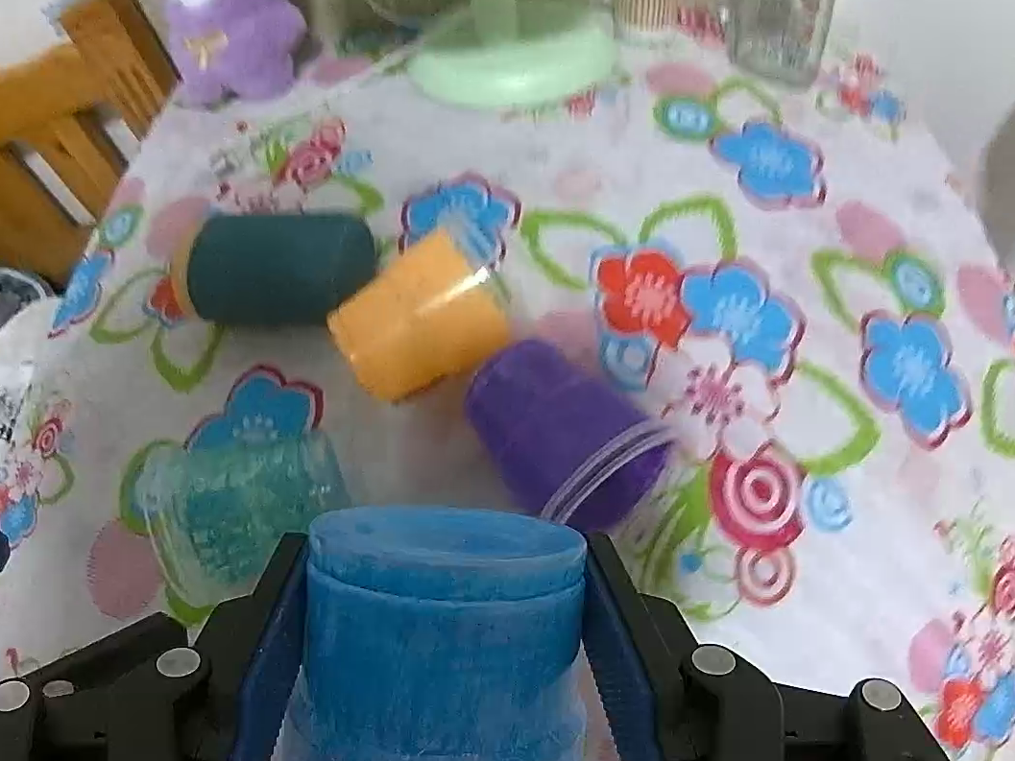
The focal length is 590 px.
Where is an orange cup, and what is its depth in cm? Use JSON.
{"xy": [429, 319], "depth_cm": 26.1}
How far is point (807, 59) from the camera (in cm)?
33.8
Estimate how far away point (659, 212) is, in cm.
33.4
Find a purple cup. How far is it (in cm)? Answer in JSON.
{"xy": [542, 414], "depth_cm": 22.3}
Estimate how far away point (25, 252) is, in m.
0.769
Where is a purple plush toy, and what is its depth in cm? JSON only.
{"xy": [237, 33], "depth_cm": 41.5}
